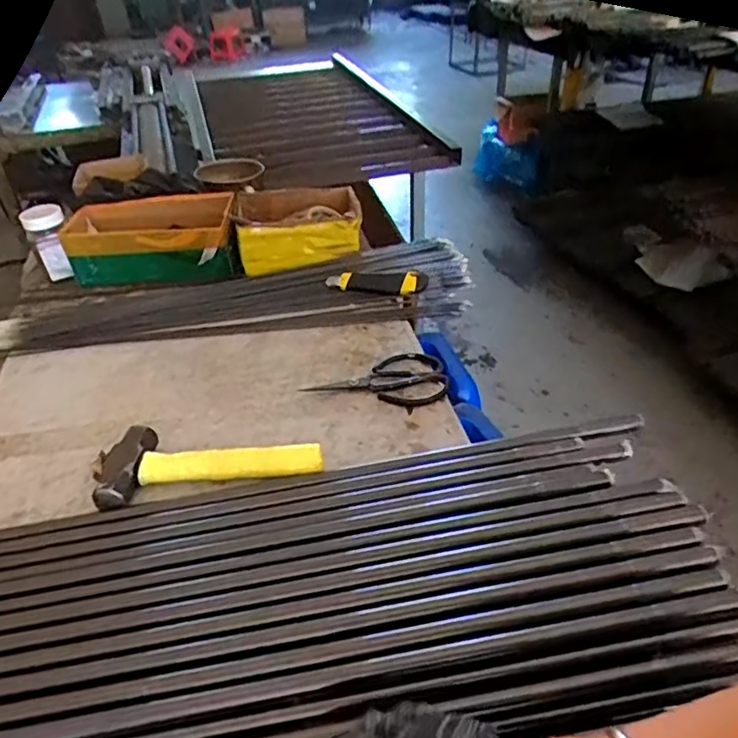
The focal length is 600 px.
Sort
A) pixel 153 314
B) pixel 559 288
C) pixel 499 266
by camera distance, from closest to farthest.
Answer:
pixel 153 314 → pixel 559 288 → pixel 499 266

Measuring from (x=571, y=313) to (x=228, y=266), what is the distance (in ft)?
5.74

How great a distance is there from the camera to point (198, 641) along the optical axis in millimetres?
476

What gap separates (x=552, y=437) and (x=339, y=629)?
0.33 m

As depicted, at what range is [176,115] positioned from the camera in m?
1.87

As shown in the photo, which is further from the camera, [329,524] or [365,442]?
[365,442]

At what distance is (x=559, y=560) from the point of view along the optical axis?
50.4 centimetres

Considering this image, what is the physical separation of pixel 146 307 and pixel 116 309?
0.146 feet

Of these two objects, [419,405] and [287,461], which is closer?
[287,461]

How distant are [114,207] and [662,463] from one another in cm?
155.4

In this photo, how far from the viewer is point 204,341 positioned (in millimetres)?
863

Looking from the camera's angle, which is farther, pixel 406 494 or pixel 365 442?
pixel 365 442

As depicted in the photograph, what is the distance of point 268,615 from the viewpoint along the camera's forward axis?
19.14 inches

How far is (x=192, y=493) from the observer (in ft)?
2.05

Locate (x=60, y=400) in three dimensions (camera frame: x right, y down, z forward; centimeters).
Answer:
(-40.1, 4.1, 77.3)

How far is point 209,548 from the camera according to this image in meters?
0.57

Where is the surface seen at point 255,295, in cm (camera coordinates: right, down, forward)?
(-18.2, -11.8, 95.2)

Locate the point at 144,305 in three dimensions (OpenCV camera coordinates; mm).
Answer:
(-357, -101, 944)

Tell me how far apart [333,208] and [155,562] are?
67.8 cm

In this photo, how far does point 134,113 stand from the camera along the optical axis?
1710 millimetres

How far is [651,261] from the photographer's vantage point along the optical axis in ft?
7.56

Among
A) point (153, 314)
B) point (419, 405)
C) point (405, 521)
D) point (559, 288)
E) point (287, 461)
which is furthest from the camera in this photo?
point (559, 288)

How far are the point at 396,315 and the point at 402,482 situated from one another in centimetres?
36.7
